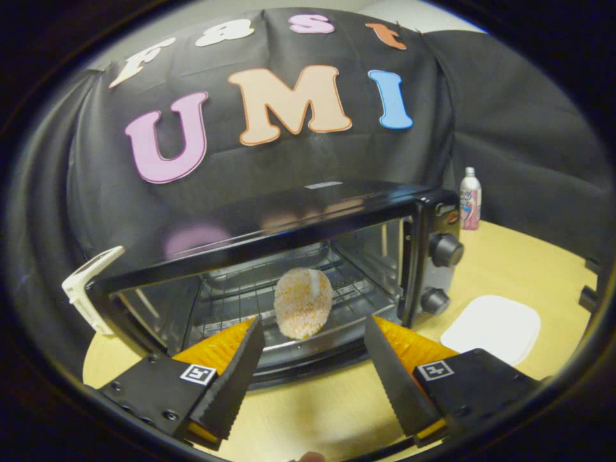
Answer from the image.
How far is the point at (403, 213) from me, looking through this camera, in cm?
13.8
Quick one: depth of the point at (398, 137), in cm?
64.7
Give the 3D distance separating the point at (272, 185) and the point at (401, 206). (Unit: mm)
518
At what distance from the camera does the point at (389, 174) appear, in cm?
69.2
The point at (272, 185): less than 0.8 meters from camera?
Yes.
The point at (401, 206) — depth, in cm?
13.5
